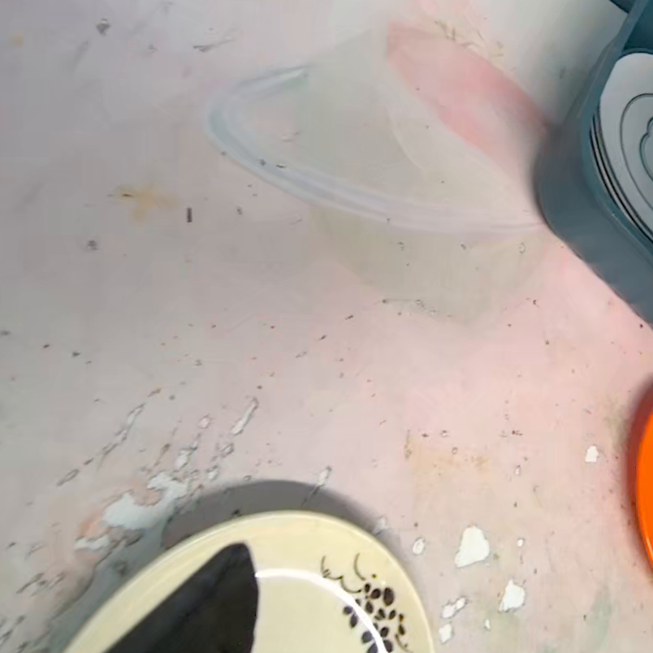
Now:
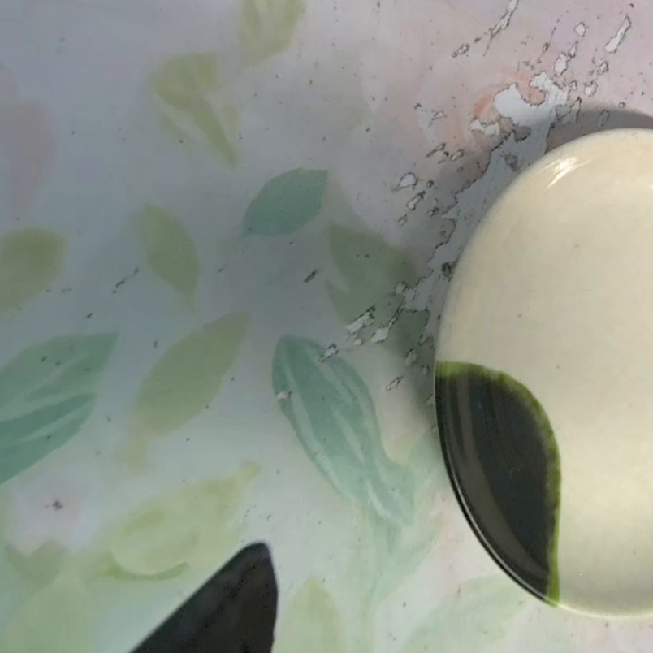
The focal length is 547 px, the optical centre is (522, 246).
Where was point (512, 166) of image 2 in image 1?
[120, 573]
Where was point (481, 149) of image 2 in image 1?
[85, 566]
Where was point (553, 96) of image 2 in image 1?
[171, 491]
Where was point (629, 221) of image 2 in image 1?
hidden
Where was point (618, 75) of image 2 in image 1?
[243, 453]
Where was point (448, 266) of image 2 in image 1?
out of view
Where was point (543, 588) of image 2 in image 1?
out of view
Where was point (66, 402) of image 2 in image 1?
out of view
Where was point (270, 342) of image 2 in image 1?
out of view
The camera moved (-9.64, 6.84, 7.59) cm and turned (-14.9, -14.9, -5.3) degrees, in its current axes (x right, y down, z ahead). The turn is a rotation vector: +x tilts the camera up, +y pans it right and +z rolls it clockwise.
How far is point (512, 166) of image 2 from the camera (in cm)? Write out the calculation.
Same point in image 1: (120, 573)
Lens distortion: small, but non-square pixels can throw off triangulation
Depth ≈ 18.8 cm
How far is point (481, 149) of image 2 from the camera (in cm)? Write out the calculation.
Same point in image 1: (85, 566)
Lens distortion: small, but non-square pixels can throw off triangulation
Depth ≈ 18.4 cm
